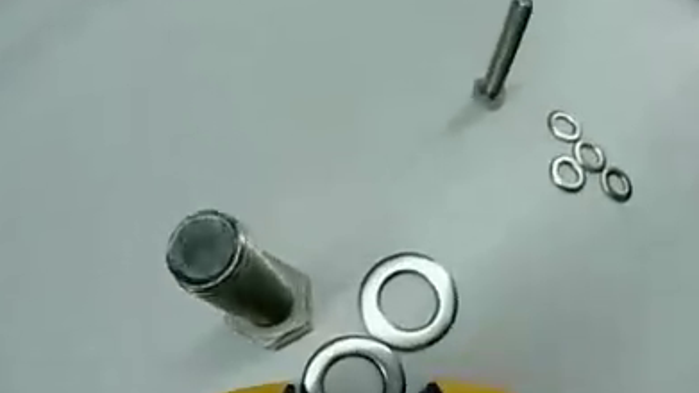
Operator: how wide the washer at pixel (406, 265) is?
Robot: 36 millimetres
